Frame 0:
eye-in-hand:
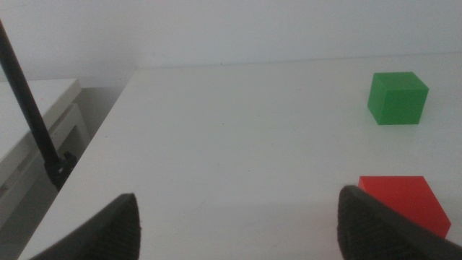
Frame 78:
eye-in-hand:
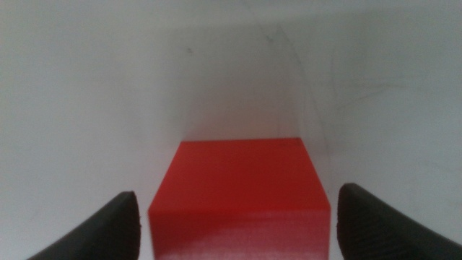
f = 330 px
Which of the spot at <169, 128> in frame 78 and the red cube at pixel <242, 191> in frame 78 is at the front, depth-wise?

The red cube at pixel <242, 191> in frame 78.

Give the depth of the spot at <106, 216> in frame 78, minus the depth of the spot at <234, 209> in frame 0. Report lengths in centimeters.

-22.4 centimetres.

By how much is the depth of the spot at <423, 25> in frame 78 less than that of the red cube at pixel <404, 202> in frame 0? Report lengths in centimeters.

13.3 centimetres.

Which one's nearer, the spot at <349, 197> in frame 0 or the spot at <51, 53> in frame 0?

The spot at <349, 197> in frame 0.

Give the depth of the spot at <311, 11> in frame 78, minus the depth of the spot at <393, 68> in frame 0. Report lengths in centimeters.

-45.5 centimetres.

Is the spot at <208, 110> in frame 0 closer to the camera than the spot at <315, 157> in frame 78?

No.

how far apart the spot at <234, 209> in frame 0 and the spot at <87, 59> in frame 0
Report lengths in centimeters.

45.9 centimetres.

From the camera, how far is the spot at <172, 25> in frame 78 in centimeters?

12.3 centimetres.

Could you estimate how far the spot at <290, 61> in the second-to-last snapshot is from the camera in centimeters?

62.4 centimetres.

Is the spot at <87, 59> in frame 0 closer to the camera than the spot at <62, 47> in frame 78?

No.

